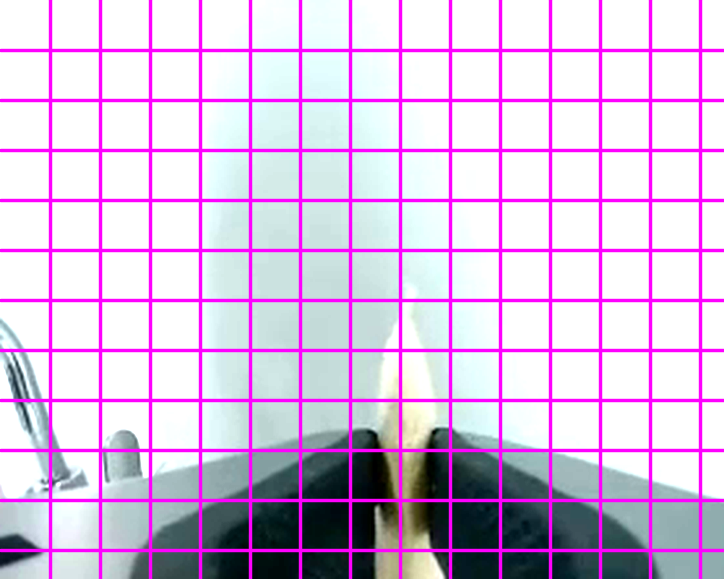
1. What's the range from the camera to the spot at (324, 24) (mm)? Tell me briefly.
The distance from the camera to the spot at (324, 24) is 367 millimeters.
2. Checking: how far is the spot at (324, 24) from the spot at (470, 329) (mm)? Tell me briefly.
The distance from the spot at (324, 24) to the spot at (470, 329) is 348 millimeters.
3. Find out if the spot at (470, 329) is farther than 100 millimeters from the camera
yep
